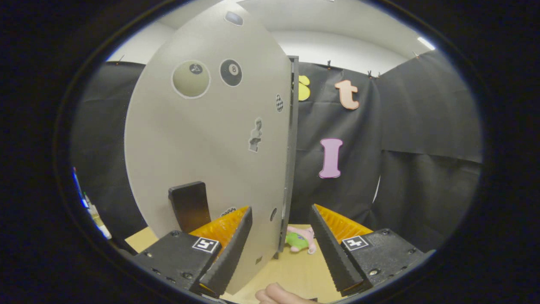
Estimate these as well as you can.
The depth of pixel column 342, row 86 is 0.77 m.
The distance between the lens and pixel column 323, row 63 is 0.79 m.
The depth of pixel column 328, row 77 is 0.79 m.
